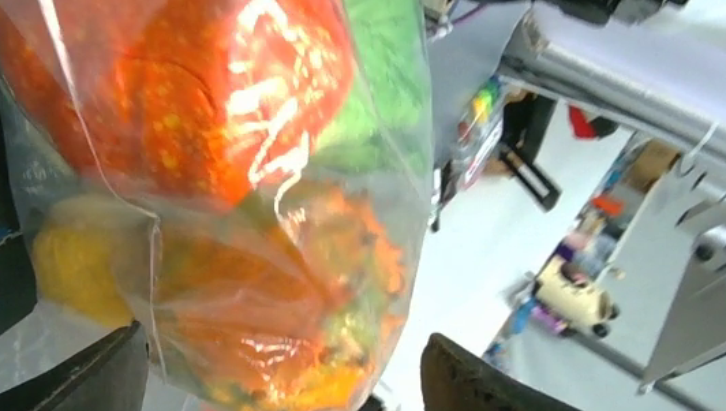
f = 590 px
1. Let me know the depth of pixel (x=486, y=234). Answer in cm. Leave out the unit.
283.2
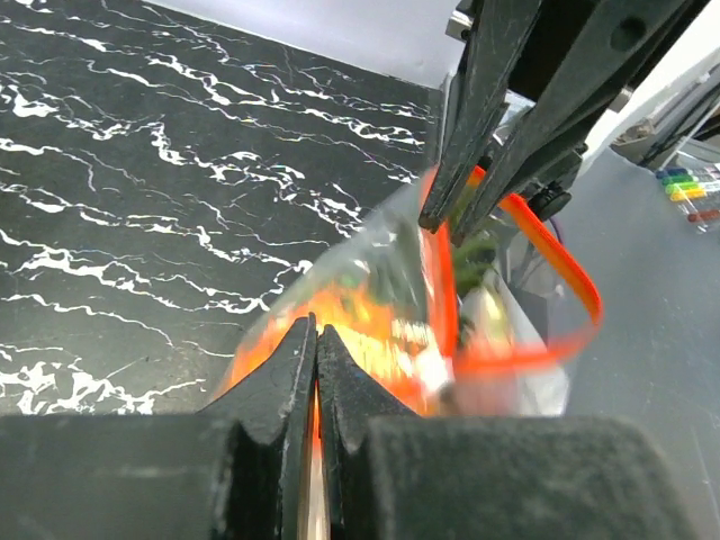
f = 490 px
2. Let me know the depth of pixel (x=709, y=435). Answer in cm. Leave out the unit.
48.1
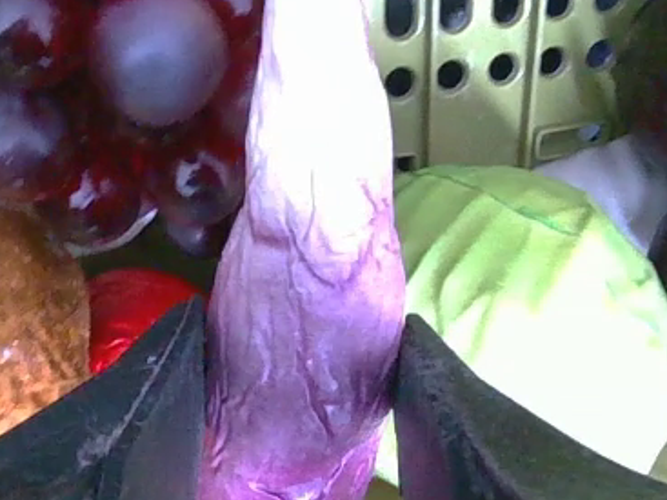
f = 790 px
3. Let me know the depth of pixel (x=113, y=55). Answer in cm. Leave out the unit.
10.7
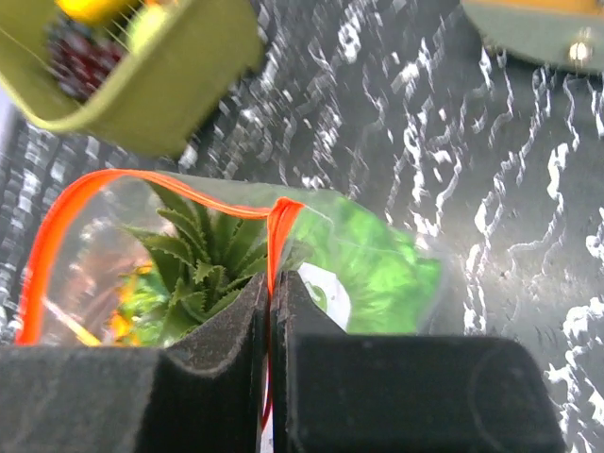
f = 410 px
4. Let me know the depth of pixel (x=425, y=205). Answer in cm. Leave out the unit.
43.6
